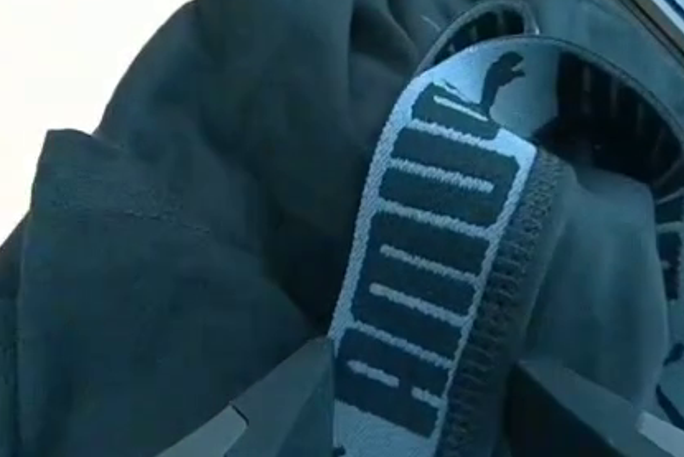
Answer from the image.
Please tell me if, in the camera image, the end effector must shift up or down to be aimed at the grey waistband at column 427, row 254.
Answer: Up.
